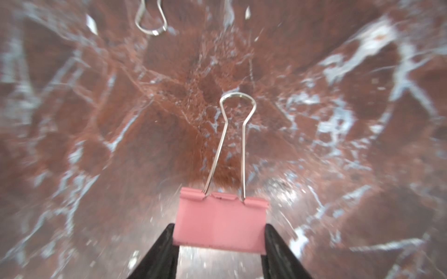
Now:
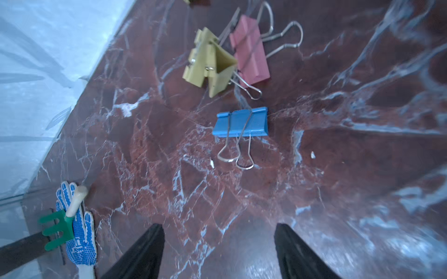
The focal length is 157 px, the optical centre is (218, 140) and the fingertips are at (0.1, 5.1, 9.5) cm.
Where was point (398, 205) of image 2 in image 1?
[322, 76]
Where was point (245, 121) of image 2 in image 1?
out of view
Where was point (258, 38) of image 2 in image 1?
out of view
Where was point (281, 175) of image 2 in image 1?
[206, 45]
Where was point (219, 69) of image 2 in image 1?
out of view
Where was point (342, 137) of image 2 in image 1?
out of view
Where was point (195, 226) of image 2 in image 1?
[59, 148]
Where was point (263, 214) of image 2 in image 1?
[177, 108]
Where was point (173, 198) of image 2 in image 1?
[4, 101]
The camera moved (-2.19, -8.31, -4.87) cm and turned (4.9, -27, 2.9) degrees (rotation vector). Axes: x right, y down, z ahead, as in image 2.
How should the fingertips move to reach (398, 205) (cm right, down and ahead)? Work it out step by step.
Same point in image 1: (322, 76)
Lens distortion: small
Corrected for the turn = (322, 76) rotated by (-4.9, 27, -2.9) degrees = (477, 45)
Shift in y = 45 - 205 = -160 px
Pixels from centre = 45 - 140 = -95 px
Depth = (focal length * move down - pixels from centre * move ahead) / shift = (157 * (-8.31) - (-95) * (-4.87)) / (-160) = (-1304.67 - 462.65) / (-160) = -1767.32 / (-160) = 11.0 cm
Right of the camera ≈ 12.7 cm
Down from the camera ≈ 4.2 cm
Offset = (right, down, depth) - fingertips = (12.7, 4.2, 11.0) - (0.1, 5.1, 9.5) = (12.6, -0.9, 1.5) cm
Between the fingers? no
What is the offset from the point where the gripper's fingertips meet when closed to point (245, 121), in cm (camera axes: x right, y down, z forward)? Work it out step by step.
Same point in image 1: out of view, so can't triangulate
Estimated depth ≈ 14.8 cm
Right of the camera ≈ 2.5 cm
Down from the camera ≈ -1.6 cm
Offset = (right, down, depth) - fingertips = (2.5, -1.6, 14.8) - (0.1, 5.1, 9.5) = (2.4, -6.7, 5.3) cm
Between the fingers? no
